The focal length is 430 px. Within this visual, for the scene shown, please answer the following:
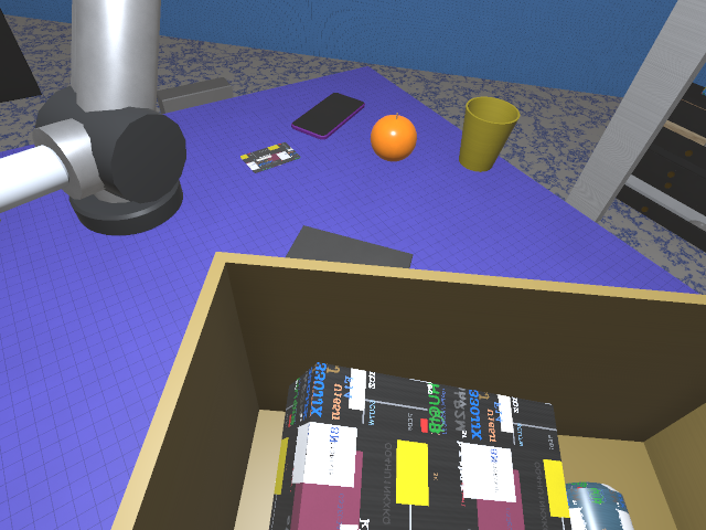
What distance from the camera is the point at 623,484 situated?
1.312 ft

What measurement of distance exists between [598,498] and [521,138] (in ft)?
8.27

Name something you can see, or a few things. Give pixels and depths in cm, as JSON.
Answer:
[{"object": "cup", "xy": [484, 134], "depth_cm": 66.3}, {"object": "phone", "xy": [328, 116], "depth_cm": 79.6}, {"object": "card", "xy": [269, 157], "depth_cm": 71.0}]

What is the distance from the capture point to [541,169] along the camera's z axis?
2334 millimetres

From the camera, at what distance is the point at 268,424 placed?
41.5 cm

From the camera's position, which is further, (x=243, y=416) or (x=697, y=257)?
(x=697, y=257)

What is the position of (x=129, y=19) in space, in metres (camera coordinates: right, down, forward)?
(-0.233, -0.256, 0.448)

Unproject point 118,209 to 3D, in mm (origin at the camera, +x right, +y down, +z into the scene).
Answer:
(-303, -72, 554)

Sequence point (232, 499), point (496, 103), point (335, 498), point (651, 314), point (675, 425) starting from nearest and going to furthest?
point (335, 498)
point (651, 314)
point (232, 499)
point (675, 425)
point (496, 103)

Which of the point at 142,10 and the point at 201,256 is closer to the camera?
the point at 142,10

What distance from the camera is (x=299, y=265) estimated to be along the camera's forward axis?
0.27 metres

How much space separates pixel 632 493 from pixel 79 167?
2.070ft

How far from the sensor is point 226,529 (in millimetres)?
329

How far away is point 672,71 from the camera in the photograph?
1.55 metres

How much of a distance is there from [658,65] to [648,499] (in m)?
1.75

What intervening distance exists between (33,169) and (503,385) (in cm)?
49.7

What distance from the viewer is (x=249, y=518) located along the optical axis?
0.36m

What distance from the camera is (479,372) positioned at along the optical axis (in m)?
0.34
